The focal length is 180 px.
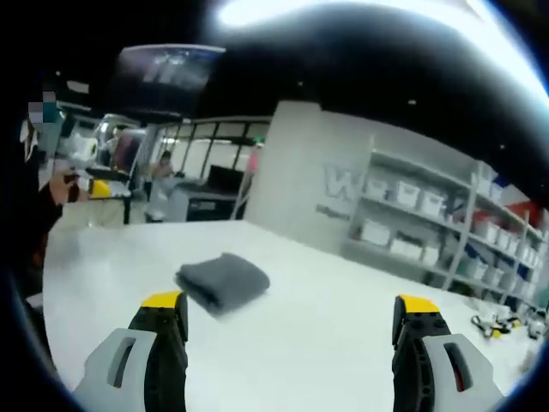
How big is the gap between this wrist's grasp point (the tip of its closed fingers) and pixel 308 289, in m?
0.48

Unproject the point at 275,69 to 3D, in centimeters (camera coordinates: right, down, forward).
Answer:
(-18.3, -257.2, 247.8)

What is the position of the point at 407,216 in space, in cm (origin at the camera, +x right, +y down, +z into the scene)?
(202.2, 5.6, 252.7)

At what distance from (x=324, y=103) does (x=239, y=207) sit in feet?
8.48

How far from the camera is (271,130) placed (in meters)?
3.32

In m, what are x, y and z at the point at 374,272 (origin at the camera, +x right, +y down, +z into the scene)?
(0.490, 0.328, 0.885)

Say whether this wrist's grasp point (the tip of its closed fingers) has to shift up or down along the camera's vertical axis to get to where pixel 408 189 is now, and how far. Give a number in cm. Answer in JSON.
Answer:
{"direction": "up", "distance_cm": 38.1}

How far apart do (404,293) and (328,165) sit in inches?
106.86

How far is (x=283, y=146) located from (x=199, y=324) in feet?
10.94

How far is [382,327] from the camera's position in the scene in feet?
1.28

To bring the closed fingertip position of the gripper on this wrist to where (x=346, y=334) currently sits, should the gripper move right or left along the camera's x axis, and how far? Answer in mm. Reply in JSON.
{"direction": "right", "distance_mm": 135}

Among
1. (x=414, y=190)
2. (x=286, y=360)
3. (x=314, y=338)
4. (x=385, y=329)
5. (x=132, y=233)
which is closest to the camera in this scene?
(x=286, y=360)

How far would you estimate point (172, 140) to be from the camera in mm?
4673

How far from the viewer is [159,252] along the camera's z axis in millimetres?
465

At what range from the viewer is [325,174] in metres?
3.08

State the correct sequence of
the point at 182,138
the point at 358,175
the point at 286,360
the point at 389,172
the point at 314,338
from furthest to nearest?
the point at 182,138
the point at 358,175
the point at 389,172
the point at 314,338
the point at 286,360

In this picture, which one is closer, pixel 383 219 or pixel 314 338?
pixel 314 338

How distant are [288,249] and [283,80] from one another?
127.37 inches

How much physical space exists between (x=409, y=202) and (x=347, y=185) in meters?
1.18

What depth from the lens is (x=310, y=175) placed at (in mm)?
3157

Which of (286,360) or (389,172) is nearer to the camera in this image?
(286,360)

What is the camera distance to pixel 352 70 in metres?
1.96

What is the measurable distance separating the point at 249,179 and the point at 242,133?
1.50 meters

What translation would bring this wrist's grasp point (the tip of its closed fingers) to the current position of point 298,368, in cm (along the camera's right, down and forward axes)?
(1.0, 21.8, 10.5)

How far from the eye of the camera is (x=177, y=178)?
222.2 centimetres

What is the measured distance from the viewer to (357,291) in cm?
61.5

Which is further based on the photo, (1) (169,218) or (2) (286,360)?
(1) (169,218)
